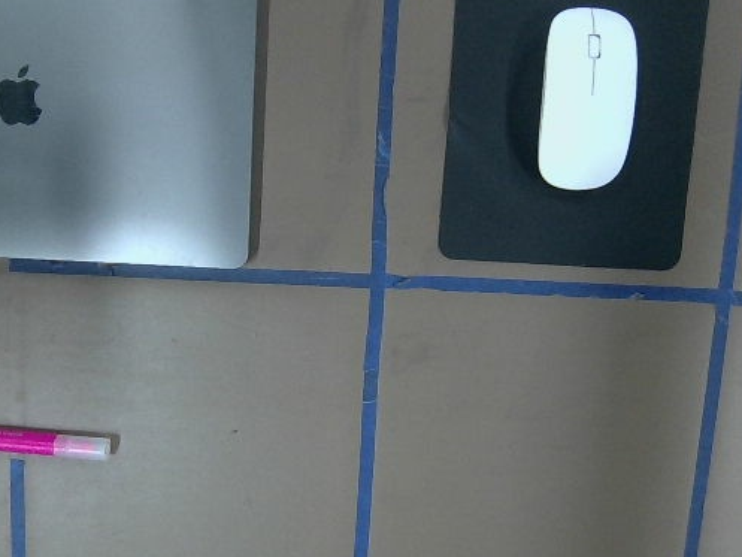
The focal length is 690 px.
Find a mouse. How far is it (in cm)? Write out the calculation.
Position in the image: (590, 76)
Edge pixels: (581, 189), (596, 8)
Span in the image = sqrt((596 - 581)^2 + (189 - 8)^2) = 182 px
Physical span ≈ 11.2 cm
Distance = focal length * physical span / span in the image = 690 * 11.2 / 182 = 42.5 cm
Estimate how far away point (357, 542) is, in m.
0.500
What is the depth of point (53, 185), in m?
0.458
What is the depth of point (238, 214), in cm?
46.0
